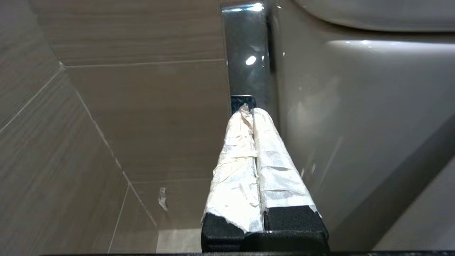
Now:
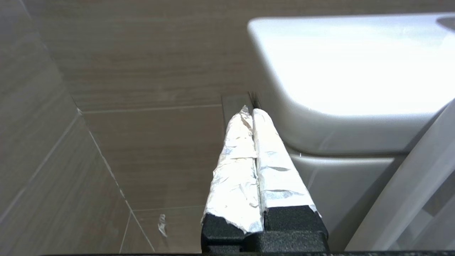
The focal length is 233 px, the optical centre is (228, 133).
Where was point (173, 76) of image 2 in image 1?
[168, 22]
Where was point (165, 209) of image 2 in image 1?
[167, 181]
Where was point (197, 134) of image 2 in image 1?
[198, 96]
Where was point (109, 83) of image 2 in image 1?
[93, 30]
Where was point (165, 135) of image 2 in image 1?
[162, 97]
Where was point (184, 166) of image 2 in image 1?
[184, 133]
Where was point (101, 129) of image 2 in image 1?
[89, 88]
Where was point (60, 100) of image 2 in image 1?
[34, 47]
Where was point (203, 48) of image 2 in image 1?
out of view
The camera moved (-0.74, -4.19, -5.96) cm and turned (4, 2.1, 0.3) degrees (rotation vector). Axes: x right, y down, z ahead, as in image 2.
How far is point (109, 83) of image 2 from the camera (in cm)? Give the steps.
In image 1: (93, 30)
Lens distortion: small
Corrected for the turn = (93, 30) rotated by (-4, -2.1, -0.3) degrees = (85, 48)
Parallax in y = 48 - 83 = -35 px
Pixels from centre = 48 - 133 = -85 px
Depth = (focal length · move down - pixels from centre · move ahead) / parallax = (233 · (-4.19) - (-85) · (-5.96)) / (-35) = (-976.27 - 506.6) / (-35) = -1482.87 / (-35) = 42.4 cm
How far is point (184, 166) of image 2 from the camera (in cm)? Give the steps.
In image 1: (184, 133)
Lens distortion: small
Corrected for the turn = (184, 133) rotated by (-4, -2.1, -0.3) degrees = (175, 150)
Parallax in y = 150 - 166 = -16 px
Pixels from centre = 150 - 133 = 17 px
Depth = (focal length · move down - pixels from centre · move ahead) / parallax = (233 · (-4.19) - 17 · (-5.96)) / (-16) = (-976.27 - (-101.32)) / (-16) = -874.95 / (-16) = 54.7 cm
